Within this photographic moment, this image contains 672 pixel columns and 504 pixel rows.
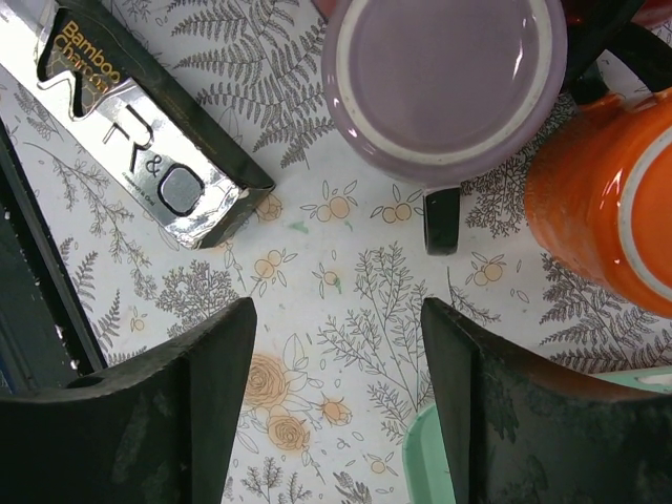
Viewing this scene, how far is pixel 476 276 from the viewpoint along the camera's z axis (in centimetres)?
23.4

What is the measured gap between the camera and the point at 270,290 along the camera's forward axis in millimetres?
258

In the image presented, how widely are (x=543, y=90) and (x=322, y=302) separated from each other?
16.5 cm

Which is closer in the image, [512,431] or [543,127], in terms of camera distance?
[512,431]

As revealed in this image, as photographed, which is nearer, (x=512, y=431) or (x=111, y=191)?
(x=512, y=431)

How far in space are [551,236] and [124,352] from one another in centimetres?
27.9

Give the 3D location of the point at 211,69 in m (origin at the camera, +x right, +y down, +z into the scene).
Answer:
(-0.074, -0.108, 0.236)

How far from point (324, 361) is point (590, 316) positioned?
15.7 centimetres

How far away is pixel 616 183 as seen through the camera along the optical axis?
136mm

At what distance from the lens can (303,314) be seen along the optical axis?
0.846ft

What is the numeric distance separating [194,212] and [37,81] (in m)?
0.108

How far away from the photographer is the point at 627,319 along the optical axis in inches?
8.85

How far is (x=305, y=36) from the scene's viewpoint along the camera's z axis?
223 mm

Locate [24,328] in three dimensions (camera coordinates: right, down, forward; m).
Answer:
(-0.231, 0.052, 0.297)

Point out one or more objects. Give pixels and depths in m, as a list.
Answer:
- lilac mug (441, 84): 0.139 m
- orange mug (609, 200): 0.137 m

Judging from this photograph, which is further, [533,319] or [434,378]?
[533,319]

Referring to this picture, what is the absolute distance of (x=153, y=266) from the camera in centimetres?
26.9

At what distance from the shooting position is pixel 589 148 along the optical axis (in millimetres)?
154
